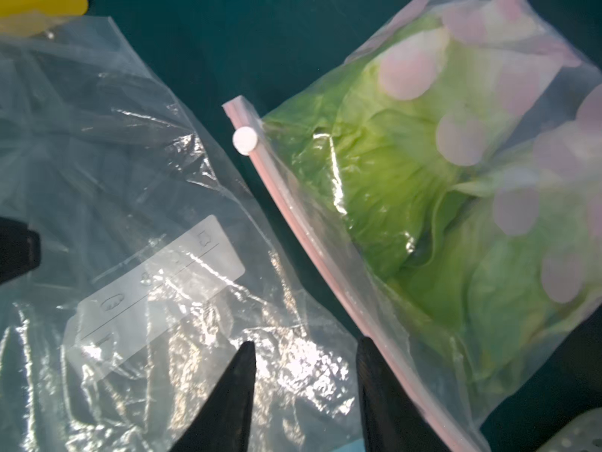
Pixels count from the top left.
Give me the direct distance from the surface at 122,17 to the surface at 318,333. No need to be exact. 30 centimetres.
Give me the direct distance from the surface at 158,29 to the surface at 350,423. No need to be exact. 34 centimetres.
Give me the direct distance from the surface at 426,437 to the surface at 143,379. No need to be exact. 21 centimetres.
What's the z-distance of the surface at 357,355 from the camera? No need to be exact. 10 centimetres.
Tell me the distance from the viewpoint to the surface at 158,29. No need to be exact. 21 centimetres.
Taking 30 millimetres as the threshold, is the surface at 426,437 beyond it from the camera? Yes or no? Yes.
